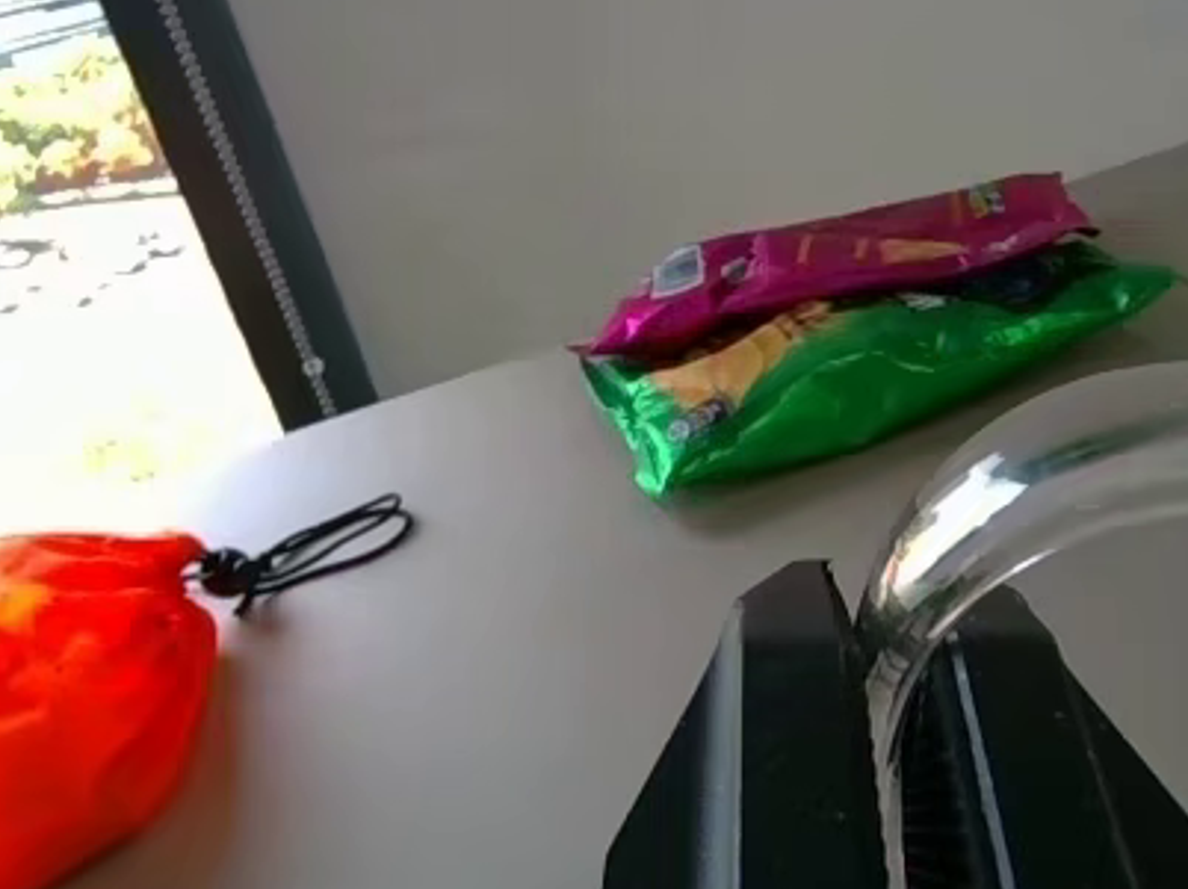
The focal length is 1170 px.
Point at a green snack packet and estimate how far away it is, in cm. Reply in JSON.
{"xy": [834, 376], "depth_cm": 37.3}
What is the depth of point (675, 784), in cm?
7.1
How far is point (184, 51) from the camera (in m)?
0.569
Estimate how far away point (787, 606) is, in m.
0.079
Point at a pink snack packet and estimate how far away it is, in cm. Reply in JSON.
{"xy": [716, 282], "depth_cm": 43.3}
